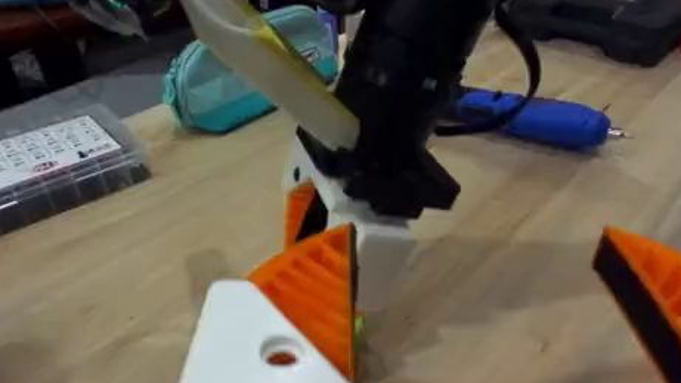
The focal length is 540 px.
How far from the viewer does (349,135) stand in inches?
10.40

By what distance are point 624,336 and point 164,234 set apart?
0.372 m

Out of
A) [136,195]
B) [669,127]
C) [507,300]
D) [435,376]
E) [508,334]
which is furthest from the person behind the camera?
[669,127]

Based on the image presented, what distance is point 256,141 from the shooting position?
600 mm

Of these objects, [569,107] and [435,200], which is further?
[569,107]

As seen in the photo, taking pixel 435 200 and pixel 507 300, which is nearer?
pixel 435 200

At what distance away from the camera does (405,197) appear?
27.1 cm

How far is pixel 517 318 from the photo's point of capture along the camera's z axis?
0.381 meters

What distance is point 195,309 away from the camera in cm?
39.5

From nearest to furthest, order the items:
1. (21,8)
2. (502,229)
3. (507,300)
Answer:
(507,300), (502,229), (21,8)

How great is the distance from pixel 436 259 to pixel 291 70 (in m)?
0.250

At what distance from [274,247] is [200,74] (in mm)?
240

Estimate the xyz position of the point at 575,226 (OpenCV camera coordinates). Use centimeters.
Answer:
(20.6, 3.1, 46.6)

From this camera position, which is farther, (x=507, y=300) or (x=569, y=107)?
(x=569, y=107)

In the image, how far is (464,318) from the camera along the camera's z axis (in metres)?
0.382

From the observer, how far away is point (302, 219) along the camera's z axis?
0.350m

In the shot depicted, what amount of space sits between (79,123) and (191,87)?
4.74 inches

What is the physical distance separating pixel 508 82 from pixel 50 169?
550 mm

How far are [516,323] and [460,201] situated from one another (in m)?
0.149

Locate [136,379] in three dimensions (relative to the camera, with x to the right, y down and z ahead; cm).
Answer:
(-13.3, 12.2, 34.7)

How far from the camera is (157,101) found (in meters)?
1.439

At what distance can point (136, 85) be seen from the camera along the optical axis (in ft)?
5.027

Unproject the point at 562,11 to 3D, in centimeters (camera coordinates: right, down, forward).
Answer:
(33.1, -26.8, 81.1)
